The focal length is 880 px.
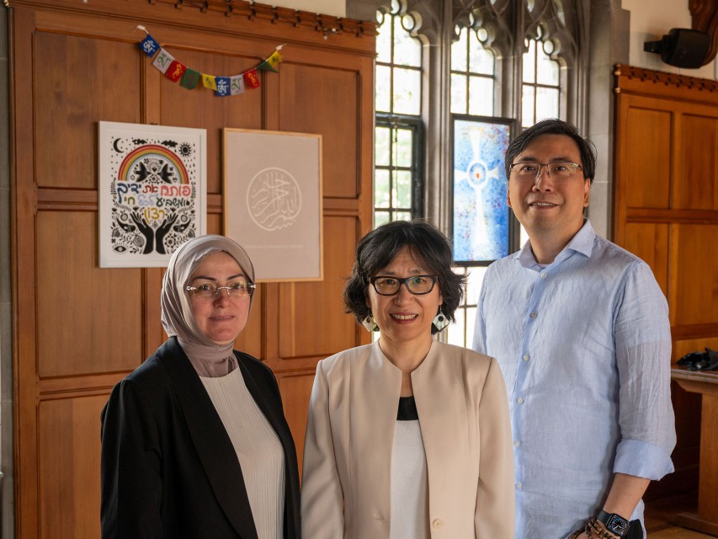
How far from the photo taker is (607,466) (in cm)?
208

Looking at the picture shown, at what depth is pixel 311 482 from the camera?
1.91 meters

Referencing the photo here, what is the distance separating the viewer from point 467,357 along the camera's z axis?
6.43ft

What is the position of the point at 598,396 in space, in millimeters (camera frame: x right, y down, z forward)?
(565, 298, 2076)

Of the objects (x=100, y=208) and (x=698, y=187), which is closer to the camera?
(x=100, y=208)

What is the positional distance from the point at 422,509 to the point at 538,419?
16.3 inches

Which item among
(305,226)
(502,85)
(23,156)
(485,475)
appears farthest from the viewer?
(502,85)

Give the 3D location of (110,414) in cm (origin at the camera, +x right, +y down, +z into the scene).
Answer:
(-55, 32, 195)

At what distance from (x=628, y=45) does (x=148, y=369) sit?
4.74 meters

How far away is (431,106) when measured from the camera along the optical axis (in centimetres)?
523

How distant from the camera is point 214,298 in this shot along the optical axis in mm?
2035

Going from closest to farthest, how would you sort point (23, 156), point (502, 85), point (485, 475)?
point (485, 475)
point (23, 156)
point (502, 85)

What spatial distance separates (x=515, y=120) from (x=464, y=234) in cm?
82

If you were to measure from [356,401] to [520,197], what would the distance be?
651 mm

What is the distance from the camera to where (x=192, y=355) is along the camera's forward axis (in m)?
2.07

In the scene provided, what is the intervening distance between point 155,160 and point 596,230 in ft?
10.1

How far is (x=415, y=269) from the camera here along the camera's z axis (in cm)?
191

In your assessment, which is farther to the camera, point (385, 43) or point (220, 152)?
point (385, 43)

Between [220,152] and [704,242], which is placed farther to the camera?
[704,242]

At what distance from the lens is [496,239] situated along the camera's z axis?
18.2 feet

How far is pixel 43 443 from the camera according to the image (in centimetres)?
381

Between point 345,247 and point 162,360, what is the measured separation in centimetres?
272

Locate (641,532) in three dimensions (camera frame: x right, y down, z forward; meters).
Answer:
(0.68, 0.64, 2.13)
